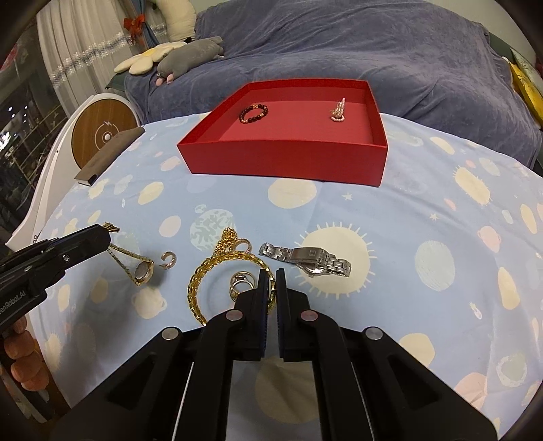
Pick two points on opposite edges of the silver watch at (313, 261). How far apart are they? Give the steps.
Actual size: about 6.6 cm
Opposite edges: (270, 257), (351, 265)
Size in the image = sqrt((351 - 270)^2 + (265 - 257)^2) = 81 px
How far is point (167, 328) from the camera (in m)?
0.07
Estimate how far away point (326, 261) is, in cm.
15.6
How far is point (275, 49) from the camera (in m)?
0.84
